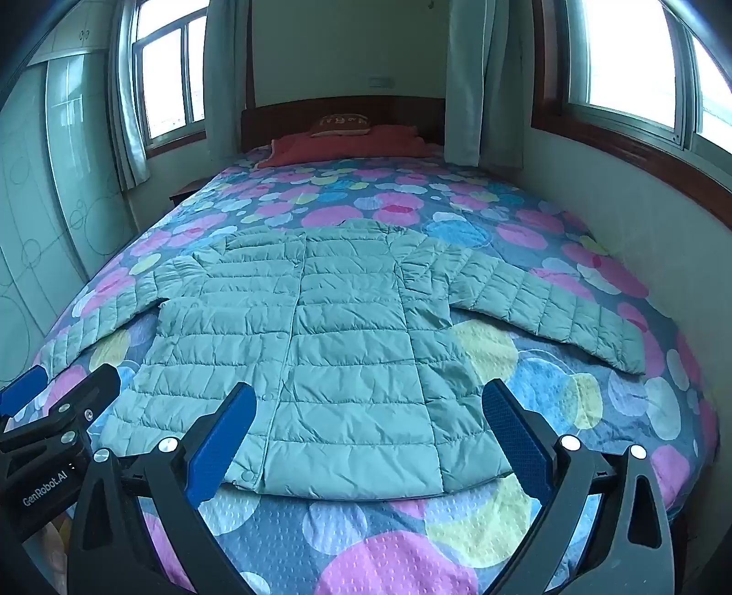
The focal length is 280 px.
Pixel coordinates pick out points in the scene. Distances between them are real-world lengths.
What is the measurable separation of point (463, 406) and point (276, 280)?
1.129 ft

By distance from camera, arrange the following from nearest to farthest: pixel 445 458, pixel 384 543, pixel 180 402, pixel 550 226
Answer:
1. pixel 384 543
2. pixel 445 458
3. pixel 180 402
4. pixel 550 226

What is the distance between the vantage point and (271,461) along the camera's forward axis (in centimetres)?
20.5

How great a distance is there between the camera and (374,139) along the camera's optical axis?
4.470ft

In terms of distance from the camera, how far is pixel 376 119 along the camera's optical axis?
62.20 inches

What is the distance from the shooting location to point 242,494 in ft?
0.622

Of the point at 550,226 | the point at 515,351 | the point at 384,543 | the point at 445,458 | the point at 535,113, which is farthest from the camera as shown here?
the point at 535,113

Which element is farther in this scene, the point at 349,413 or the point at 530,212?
the point at 530,212

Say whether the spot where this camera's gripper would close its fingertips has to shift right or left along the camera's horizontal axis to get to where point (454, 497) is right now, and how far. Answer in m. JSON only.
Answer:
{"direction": "right", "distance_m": 0.074}

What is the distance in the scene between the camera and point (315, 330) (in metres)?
0.352

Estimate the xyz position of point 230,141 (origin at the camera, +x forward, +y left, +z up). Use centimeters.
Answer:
(147.8, 94.9, 112.2)

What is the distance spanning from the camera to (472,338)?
360 millimetres

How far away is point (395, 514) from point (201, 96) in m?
2.621

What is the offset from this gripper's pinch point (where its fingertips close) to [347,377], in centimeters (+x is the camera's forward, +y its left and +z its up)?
(16.7, 2.7, -3.9)

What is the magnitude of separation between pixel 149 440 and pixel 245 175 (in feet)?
4.422

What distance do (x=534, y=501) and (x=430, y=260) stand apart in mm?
400

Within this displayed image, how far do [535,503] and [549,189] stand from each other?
98.7 cm

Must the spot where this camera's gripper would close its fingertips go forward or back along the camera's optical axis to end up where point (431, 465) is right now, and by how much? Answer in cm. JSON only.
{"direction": "forward", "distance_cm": 8.8}

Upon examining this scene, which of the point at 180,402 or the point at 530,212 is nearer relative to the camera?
the point at 180,402

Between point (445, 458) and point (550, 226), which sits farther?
point (550, 226)

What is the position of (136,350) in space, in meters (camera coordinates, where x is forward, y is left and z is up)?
(0.329, 0.377, -0.070)

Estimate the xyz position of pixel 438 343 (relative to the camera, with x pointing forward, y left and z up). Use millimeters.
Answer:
(336, -82, -44)

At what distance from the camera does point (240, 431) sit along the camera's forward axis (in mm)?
90

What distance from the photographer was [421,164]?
1188mm

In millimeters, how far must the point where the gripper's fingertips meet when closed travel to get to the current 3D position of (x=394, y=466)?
133

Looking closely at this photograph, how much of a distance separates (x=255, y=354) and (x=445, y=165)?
1254 mm

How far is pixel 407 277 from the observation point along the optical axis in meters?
0.450
